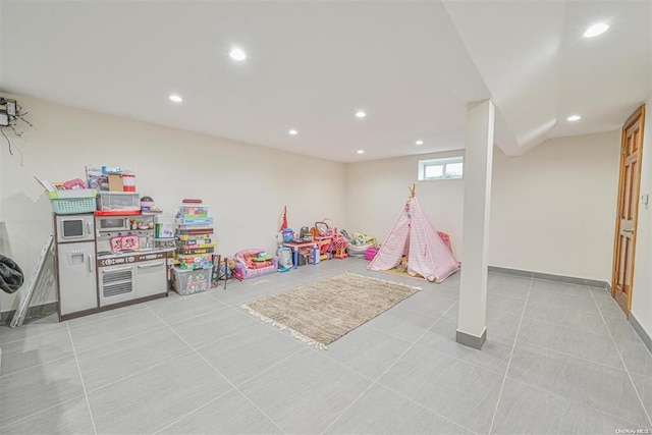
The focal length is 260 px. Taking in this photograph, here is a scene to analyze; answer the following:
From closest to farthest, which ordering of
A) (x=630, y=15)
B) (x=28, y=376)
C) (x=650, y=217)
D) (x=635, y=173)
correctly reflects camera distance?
1. (x=630, y=15)
2. (x=28, y=376)
3. (x=650, y=217)
4. (x=635, y=173)

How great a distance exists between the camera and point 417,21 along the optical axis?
1.46 meters

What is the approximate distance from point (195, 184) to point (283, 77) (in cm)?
294

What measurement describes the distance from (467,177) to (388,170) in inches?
174

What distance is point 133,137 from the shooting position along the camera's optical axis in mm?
3895

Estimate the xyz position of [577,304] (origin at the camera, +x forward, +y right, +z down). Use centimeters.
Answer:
(372, 362, 125)

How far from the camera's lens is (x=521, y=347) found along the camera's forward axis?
259cm

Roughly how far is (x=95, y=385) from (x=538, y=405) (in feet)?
10.9

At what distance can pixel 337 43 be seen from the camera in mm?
1955

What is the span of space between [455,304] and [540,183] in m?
3.11

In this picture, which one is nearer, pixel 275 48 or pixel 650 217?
pixel 275 48

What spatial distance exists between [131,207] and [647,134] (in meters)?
6.58

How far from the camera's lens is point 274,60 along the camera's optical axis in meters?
2.21

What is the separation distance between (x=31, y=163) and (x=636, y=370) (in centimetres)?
662

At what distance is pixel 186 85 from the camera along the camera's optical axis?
2725 mm

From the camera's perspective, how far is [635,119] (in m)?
3.42

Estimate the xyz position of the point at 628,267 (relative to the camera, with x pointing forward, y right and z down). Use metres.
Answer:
(3.56, 4.16, 0.69)

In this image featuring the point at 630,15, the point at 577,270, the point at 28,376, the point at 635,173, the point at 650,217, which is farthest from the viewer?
the point at 577,270

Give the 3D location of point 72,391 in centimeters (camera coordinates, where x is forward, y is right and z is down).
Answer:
(195, -191, 131)

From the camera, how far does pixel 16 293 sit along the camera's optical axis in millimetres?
3092

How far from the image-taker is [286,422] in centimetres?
169

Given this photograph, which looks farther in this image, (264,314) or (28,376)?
(264,314)
